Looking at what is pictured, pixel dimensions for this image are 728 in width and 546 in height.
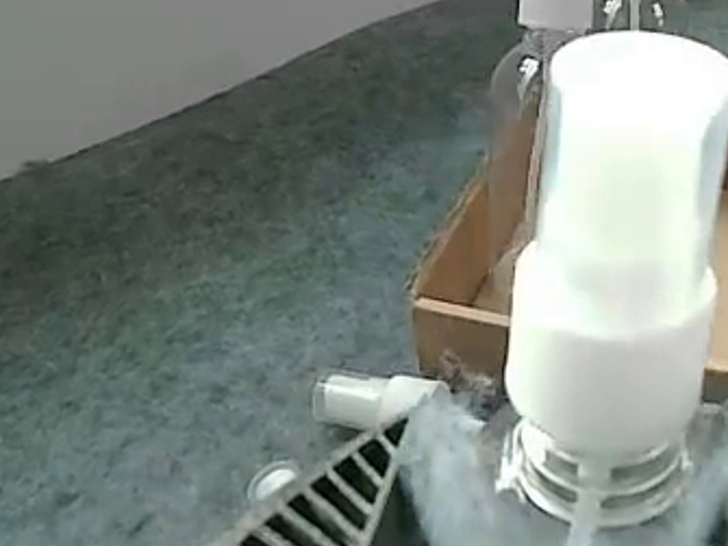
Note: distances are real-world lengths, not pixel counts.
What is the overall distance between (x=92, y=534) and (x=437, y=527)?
0.698ft

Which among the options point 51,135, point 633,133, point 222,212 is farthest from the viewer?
point 51,135

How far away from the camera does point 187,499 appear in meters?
0.309

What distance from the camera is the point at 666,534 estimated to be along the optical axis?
0.106 metres

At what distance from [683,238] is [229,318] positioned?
283 millimetres

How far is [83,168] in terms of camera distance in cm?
45.7

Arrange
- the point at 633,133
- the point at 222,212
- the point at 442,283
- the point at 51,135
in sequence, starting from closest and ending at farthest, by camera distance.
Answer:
the point at 633,133
the point at 442,283
the point at 222,212
the point at 51,135

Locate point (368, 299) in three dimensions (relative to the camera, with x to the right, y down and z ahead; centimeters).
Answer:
(0.2, 1.0, 37.4)

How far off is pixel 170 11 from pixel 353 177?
120 mm

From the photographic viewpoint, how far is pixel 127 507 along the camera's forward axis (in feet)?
1.015

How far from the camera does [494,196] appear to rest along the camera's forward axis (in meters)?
0.353

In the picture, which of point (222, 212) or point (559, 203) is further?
point (222, 212)

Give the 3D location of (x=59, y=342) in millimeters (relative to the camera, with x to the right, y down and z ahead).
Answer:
(-110, 25, 371)

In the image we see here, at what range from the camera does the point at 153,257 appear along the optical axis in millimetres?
404

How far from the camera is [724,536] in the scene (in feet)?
0.328

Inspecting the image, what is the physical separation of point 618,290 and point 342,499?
4.0cm

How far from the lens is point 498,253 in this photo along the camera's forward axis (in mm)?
368

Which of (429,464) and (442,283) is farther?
(442,283)

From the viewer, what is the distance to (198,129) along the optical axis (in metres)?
0.474

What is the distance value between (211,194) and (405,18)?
0.597 ft

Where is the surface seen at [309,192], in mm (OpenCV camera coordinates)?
(-23, -35, 431)

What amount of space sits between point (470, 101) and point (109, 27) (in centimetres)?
16.9

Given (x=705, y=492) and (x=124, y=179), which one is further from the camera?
(x=124, y=179)
